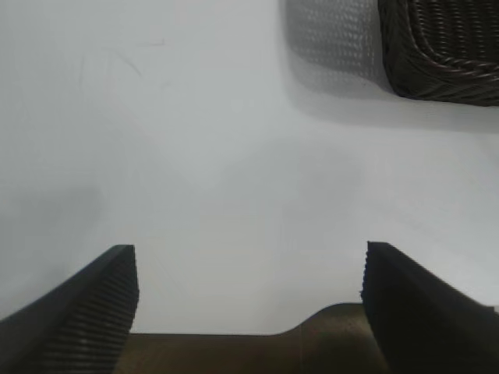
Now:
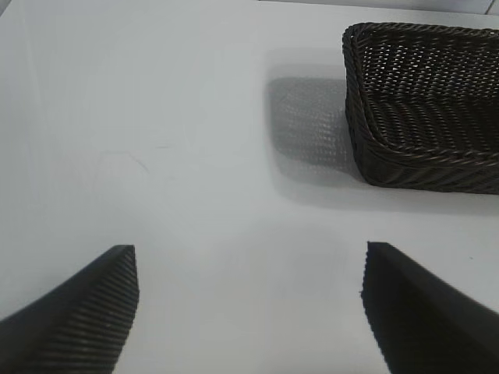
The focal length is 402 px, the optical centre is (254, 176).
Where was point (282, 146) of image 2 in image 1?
[299, 44]
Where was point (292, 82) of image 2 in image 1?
out of view
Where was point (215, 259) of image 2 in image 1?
[220, 182]
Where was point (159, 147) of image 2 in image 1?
[152, 44]
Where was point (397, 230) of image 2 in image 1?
[423, 151]
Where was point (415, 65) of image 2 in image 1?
out of view
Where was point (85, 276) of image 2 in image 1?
on the gripper
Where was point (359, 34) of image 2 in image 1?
out of view
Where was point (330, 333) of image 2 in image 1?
[341, 263]
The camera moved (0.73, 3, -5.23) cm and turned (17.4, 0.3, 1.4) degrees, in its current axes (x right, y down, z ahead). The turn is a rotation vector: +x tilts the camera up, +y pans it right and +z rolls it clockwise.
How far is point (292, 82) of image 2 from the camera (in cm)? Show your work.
In image 1: out of view, so can't triangulate
Depth by eye ≈ 54.3 cm
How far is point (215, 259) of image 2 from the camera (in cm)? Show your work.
In image 1: (220, 182)
Lens distortion: small
Corrected for the turn = (220, 182) rotated by (-17.4, -0.3, -1.4) degrees = (218, 310)
Parallax in y = 310 − 259 = 51 px
Pixels from centre = 310 − 176 = 134 px
Depth = (focal length × move down − pixels from centre × move ahead) ÷ parallax = (402 × 3 − 134 × (-5.23)) ÷ 51 = (1206 − (-700.82)) ÷ 51 = 1906.82 ÷ 51 = 37.4 cm
